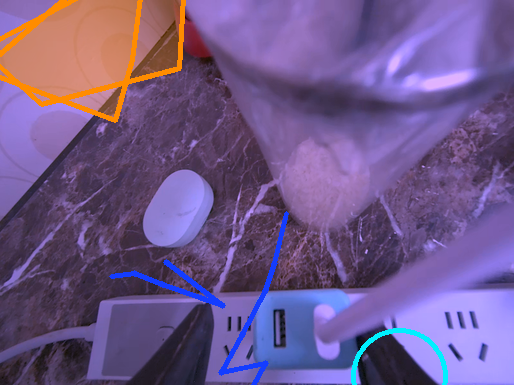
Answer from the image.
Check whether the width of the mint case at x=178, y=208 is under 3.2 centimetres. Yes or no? no
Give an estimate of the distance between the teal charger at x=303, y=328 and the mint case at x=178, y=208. 12.5 centimetres
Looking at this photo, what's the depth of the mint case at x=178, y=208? 16.6 centimetres
